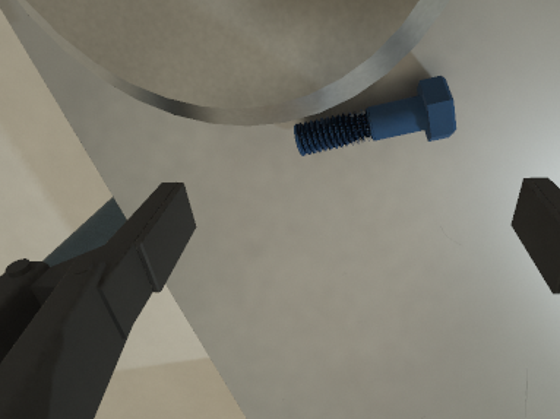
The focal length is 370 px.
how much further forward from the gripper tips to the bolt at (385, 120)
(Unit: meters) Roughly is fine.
0.05 meters
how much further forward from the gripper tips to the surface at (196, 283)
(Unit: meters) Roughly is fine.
0.06 meters
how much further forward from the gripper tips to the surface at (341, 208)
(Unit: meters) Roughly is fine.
0.07 meters
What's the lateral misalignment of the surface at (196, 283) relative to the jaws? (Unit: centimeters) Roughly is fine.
left by 9 centimeters
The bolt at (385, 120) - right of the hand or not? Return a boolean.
true
